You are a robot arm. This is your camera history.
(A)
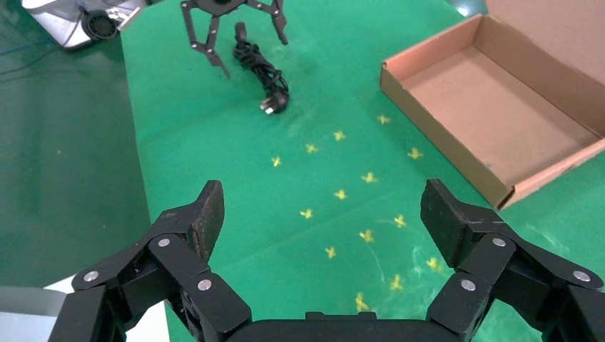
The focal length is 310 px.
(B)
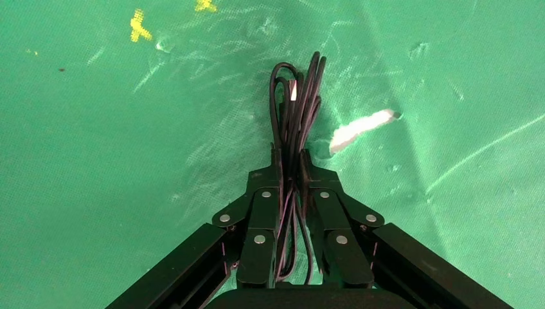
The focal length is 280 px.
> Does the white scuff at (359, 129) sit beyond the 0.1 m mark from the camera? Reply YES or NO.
YES
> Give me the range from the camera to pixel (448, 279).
about 0.075 m
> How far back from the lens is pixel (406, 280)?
about 0.085 m
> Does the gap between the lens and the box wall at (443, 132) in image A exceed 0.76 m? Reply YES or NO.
NO
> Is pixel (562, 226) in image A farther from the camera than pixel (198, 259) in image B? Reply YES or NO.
YES
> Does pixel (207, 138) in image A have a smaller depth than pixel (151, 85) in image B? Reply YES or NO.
NO
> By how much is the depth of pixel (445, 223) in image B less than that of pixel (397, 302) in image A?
0.142 m
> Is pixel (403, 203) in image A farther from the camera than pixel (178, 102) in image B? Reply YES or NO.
YES
